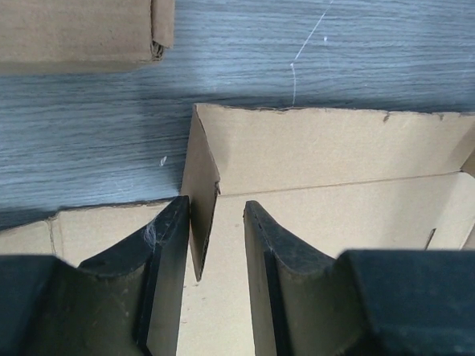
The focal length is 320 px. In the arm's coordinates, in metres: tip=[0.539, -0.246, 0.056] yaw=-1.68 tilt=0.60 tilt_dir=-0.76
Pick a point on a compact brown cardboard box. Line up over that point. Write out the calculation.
Compact brown cardboard box: at (30, 22)
Going straight down, the gripper lands at: (191, 172)
Offset right in the image ≈ -0.059 m
Offset up in the image ≈ 0.076 m
Image right, in the arm's axes = (cos(yaw), sin(yaw)) = (cos(-1.68), sin(-1.68)) = (-0.109, -0.994)
Image up, in the arm's axes = (-sin(yaw), cos(yaw)) = (0.994, -0.109)
Move = offset right · image right + offset up · image up = -0.059 · (-0.109, -0.994) + 0.076 · (0.994, -0.109) = (0.082, 0.050) m
Goal = tip + move = (0.539, -0.246) + (0.082, 0.050) = (0.621, -0.196) m
Distance to move = √(0.082² + 0.050²) = 0.096 m
Lined up to begin with (within 0.02 m)? 0.096 ≥ 0.02, so no
